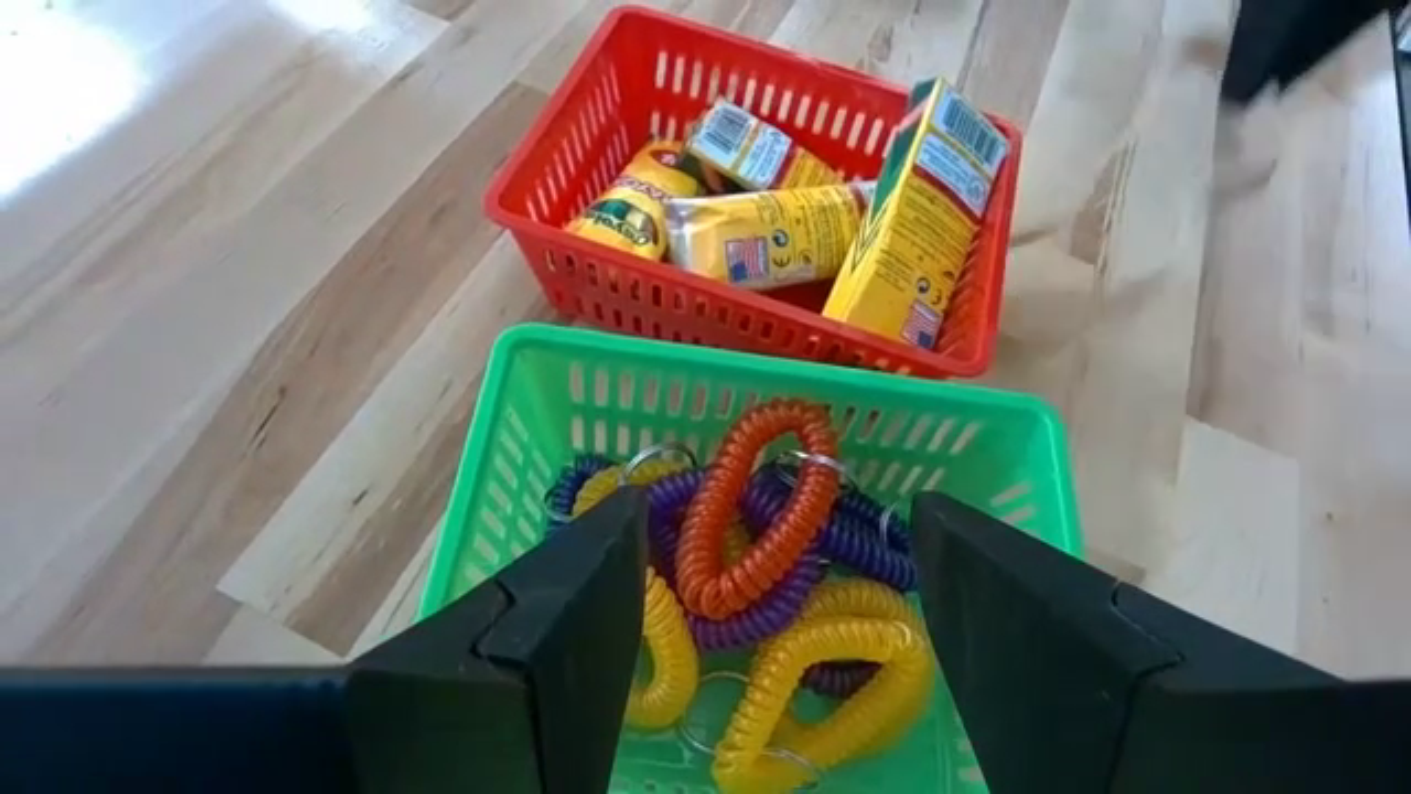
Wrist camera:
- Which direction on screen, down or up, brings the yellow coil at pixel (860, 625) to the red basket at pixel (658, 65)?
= up
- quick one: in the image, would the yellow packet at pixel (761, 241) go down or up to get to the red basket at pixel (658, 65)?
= up
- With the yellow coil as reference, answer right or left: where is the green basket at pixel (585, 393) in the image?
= left
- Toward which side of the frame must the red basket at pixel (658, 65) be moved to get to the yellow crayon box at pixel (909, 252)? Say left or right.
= right
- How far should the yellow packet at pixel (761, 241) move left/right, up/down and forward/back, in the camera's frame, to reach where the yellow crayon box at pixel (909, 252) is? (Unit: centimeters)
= right by 4.7; down by 0.3; forward by 0.1
